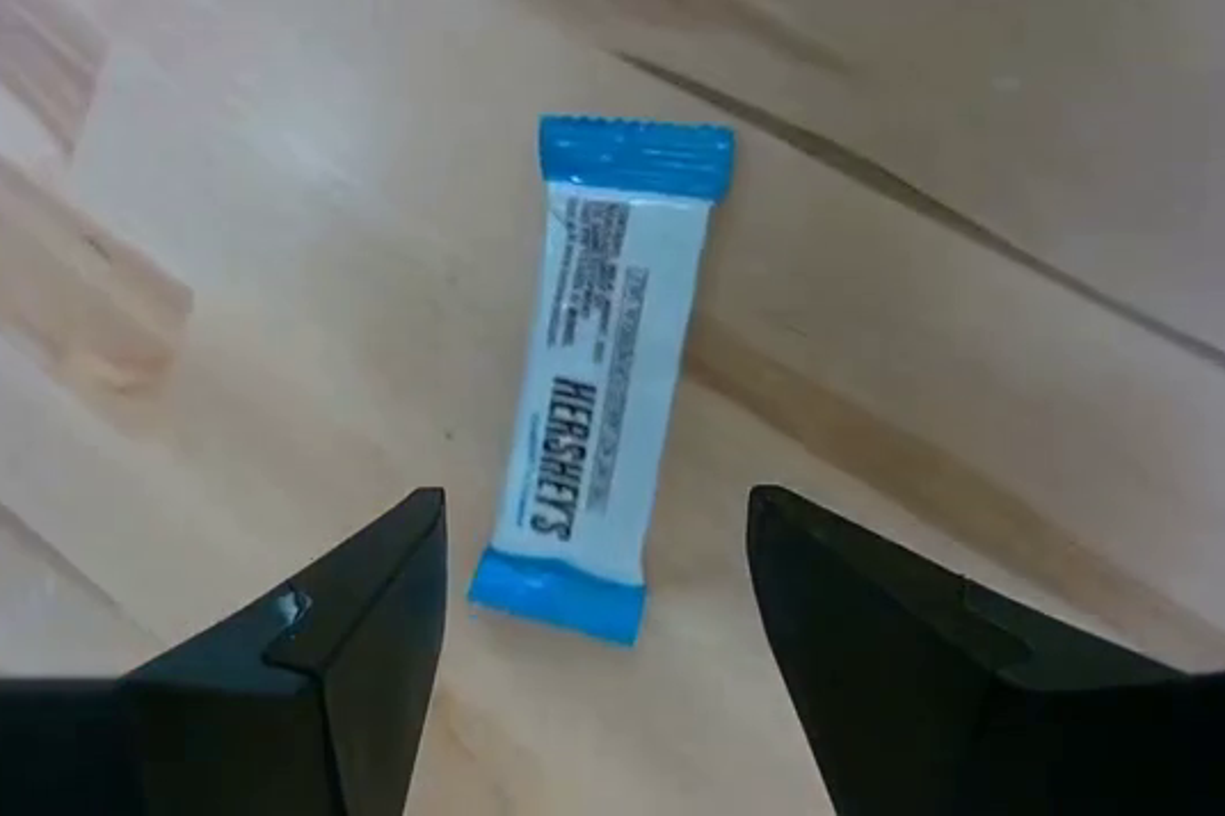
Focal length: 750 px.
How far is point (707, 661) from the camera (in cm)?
14.5
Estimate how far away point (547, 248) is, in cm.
13.8
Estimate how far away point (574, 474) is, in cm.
14.0
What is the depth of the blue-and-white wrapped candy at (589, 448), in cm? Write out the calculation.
Real span ≈ 9.5 cm
Edges: (563, 628), (639, 121)
Span in pixels = sqrt((639 - 563)^2 + (628 - 121)^2) = 513 px
Depth = focal length * real span / span in pixels = 750 * 9.5 / 513 = 13.9 cm
